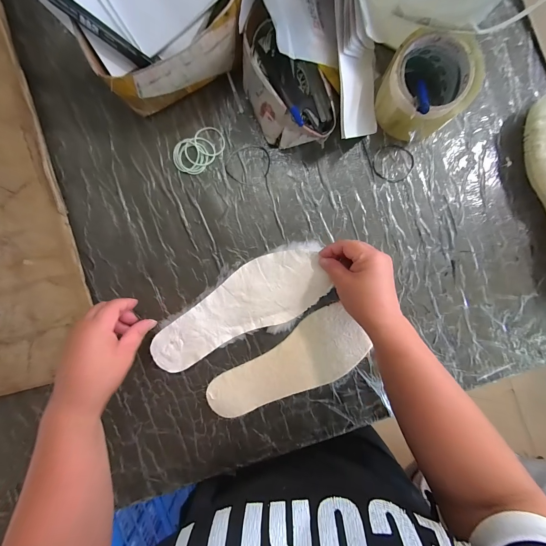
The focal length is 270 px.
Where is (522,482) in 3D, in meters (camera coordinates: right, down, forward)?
(0.225, 0.189, 0.247)

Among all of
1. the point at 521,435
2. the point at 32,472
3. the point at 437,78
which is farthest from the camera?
the point at 521,435

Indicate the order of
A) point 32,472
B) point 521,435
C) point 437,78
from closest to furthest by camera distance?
point 32,472
point 437,78
point 521,435

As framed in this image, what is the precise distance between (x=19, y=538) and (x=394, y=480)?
0.511 meters

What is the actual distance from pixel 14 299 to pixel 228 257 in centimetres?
31.4

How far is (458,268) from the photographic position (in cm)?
38.8

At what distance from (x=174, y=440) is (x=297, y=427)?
18.8cm

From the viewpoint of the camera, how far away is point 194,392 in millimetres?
414

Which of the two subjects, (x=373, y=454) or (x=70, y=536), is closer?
(x=70, y=536)

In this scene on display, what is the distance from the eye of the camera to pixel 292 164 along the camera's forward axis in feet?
1.281

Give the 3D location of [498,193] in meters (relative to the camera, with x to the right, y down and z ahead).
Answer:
(0.313, -0.110, 0.379)

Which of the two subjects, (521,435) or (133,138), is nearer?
(133,138)

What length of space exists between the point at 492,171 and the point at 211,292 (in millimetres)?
423

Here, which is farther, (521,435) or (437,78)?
(521,435)

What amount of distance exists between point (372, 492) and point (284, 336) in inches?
11.63

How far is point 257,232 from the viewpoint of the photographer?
0.402m

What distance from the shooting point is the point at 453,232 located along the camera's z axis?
15.17 inches

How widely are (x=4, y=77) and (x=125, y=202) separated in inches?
8.28

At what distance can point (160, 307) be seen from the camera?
1.342 feet

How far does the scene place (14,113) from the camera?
0.368 metres

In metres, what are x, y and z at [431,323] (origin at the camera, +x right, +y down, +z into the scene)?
(0.227, 0.073, 0.392)

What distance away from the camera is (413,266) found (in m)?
0.391

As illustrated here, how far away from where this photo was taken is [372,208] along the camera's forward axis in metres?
0.387
